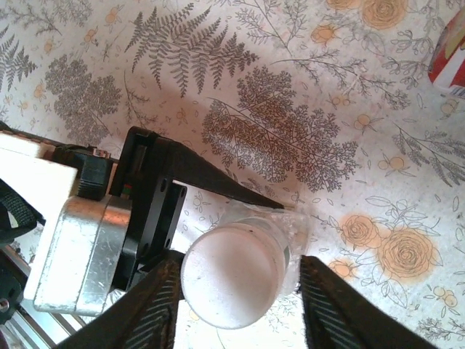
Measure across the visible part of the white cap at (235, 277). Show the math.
Actual size ~ 3.7 cm
Edge pixels: (193, 245), (271, 304)
Apparent size = sqrt((271 - 193)**2 + (304 - 245)**2) = 98 px
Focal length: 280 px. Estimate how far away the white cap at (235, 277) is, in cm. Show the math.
Distance from the camera = focal length * actual size / apparent size = 280 * 3.7 / 98 = 10.6 cm
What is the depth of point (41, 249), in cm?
9.9
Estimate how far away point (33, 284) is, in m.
0.099
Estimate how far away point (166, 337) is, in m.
0.081
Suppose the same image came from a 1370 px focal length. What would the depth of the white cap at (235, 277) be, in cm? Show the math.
Distance from the camera = focal length * actual size / apparent size = 1370 * 3.7 / 98 = 51.7 cm
